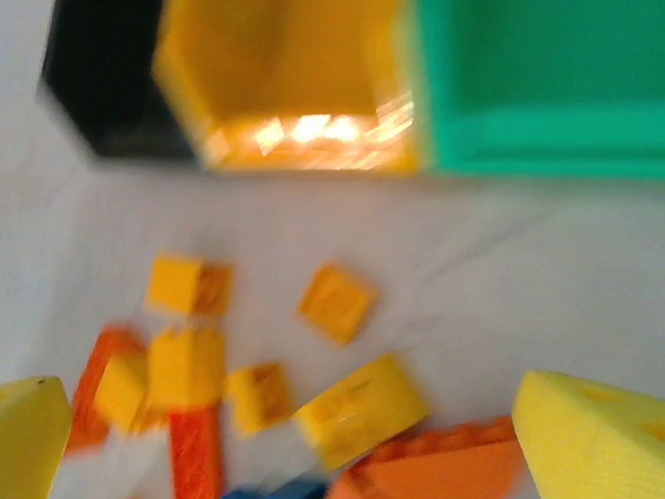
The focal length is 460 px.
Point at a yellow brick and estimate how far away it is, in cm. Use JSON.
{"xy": [375, 404], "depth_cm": 20.6}
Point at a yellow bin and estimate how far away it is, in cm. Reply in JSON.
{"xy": [278, 71], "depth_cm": 27.7}
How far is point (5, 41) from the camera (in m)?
0.515
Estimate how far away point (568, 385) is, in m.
0.081
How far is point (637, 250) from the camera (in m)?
0.175
